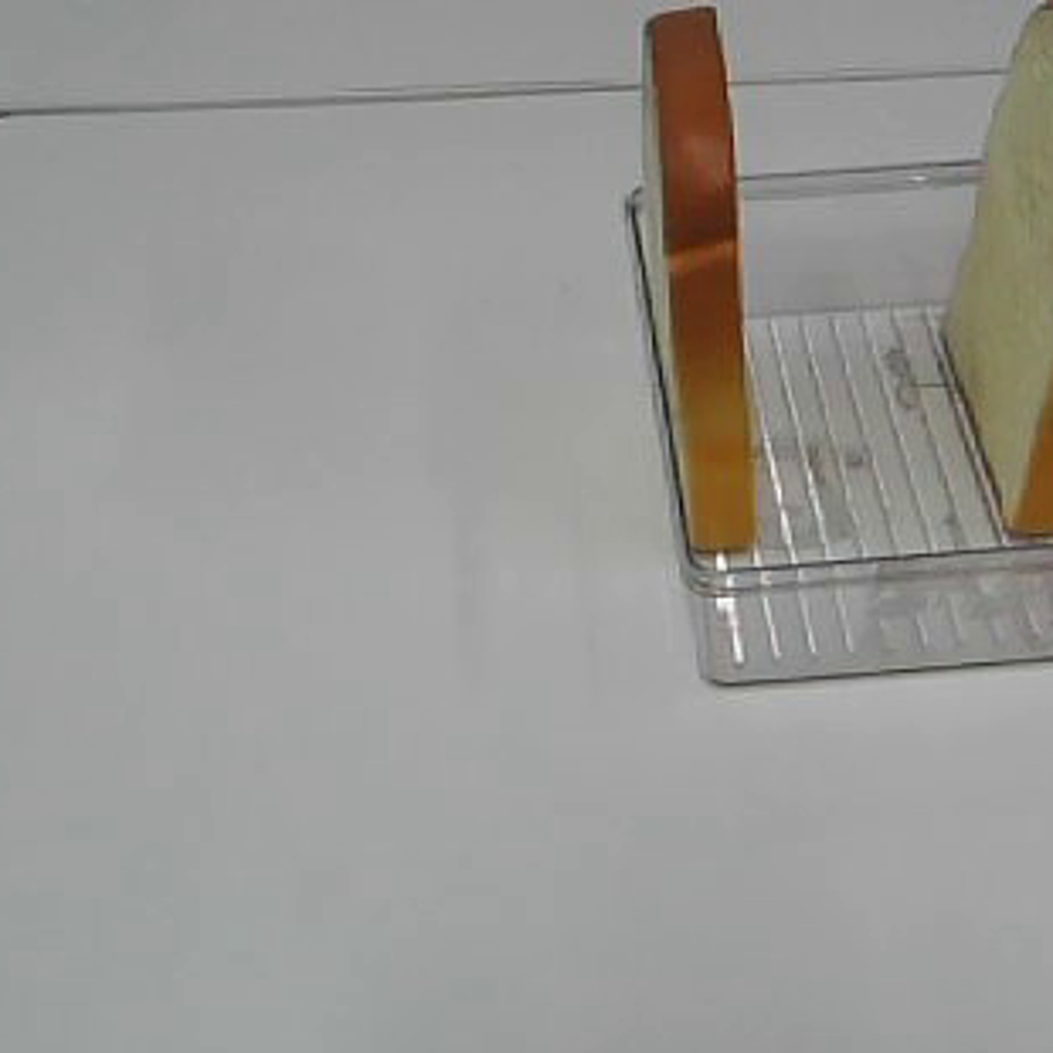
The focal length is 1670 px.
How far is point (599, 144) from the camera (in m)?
0.67
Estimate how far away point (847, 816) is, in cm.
45.1
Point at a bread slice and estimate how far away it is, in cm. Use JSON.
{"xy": [698, 290], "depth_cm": 44.8}
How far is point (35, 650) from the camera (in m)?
0.49
